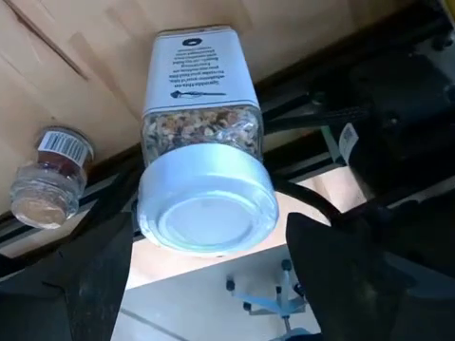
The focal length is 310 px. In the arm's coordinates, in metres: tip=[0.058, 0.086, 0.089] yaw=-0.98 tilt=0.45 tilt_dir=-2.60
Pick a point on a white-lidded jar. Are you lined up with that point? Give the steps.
White-lidded jar: pixel (207, 210)
Where the gripper would land: (212, 224)
Gap right in the picture ≈ -0.002 m
Gap up in the picture ≈ 0.015 m
Picture right, in the arm's axes = (cos(yaw), sin(yaw)) = (cos(-0.98), sin(-0.98)) = (0.557, -0.830)
Picture up, in the arm's axes = (-sin(yaw), cos(yaw)) = (0.830, 0.557)
Move = gap right × picture right + gap up × picture up = -0.002 × (0.557, -0.830) + 0.015 × (0.830, 0.557) = (0.011, 0.010) m
New position = tip + move = (0.058, 0.086) + (0.011, 0.010) = (0.069, 0.096) m
Distance to move = √(0.011² + 0.010²) = 0.015 m
Lined up (within 0.02 m)? 0.015 < 0.02, so yes
